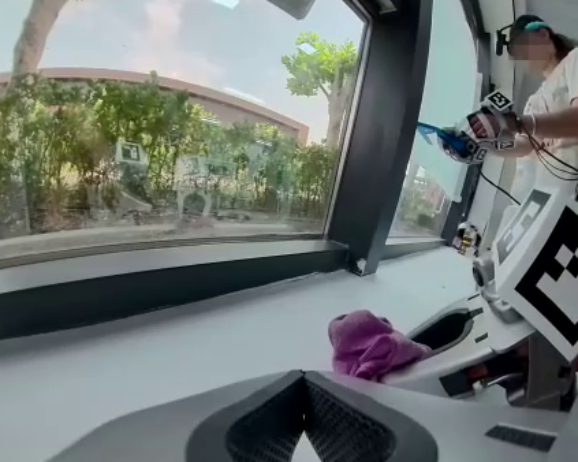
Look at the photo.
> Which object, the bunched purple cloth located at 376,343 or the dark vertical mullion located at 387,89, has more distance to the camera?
the dark vertical mullion
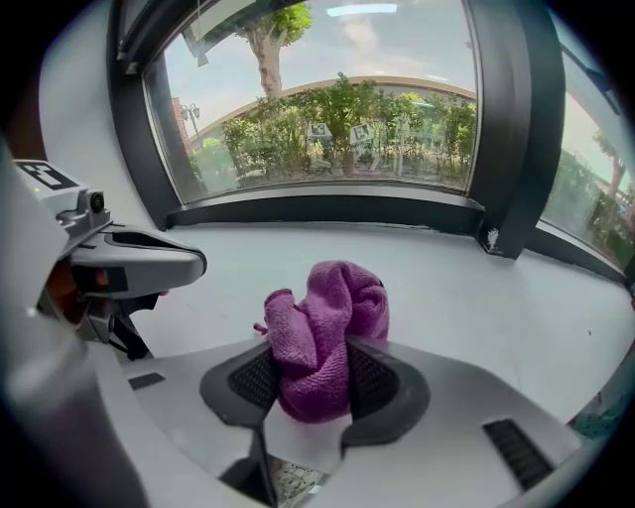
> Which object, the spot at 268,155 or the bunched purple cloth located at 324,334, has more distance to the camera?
the spot at 268,155
